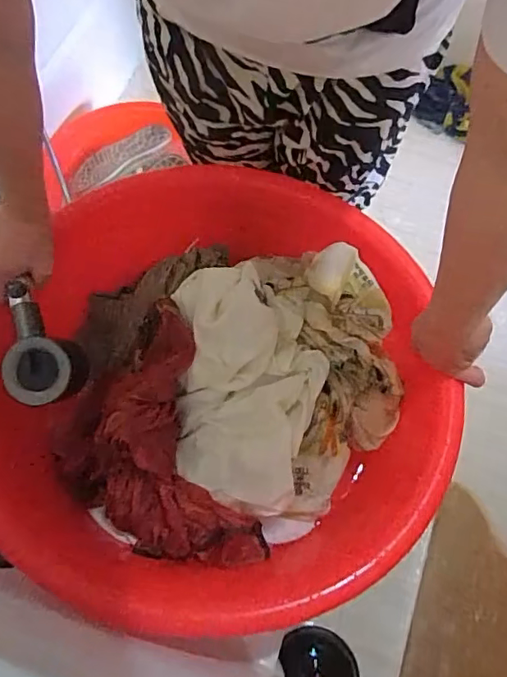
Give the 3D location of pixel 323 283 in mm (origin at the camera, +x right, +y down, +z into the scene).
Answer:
(81, -64, 600)

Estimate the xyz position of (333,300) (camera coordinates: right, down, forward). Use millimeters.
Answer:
(90, -43, 582)

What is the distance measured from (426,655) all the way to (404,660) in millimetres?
83

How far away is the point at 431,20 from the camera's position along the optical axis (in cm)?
50.3

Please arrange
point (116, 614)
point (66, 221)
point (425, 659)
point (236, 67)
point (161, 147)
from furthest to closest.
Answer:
1. point (161, 147)
2. point (425, 659)
3. point (66, 221)
4. point (236, 67)
5. point (116, 614)

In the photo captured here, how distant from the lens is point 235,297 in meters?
0.579

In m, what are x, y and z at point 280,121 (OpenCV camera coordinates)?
(0.033, -0.262, 0.626)

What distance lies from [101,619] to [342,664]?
655 mm

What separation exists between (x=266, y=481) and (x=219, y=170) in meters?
0.421

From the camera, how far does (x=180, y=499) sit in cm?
56.7

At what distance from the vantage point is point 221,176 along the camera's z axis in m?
0.716

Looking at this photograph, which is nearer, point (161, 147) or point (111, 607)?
point (111, 607)

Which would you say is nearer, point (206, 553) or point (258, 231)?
point (206, 553)

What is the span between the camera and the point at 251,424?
0.574 m

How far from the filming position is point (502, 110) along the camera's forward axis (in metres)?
0.284

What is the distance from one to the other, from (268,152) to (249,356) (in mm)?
331

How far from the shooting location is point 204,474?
57.4 cm

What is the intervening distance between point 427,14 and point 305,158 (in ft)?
0.720

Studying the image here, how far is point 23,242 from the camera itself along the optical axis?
56.6cm

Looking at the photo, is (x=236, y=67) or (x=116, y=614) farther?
(x=236, y=67)

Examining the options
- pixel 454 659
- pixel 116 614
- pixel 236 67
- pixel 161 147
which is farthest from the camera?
pixel 161 147

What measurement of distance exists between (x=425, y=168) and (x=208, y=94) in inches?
46.99

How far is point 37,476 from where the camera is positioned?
0.585 meters
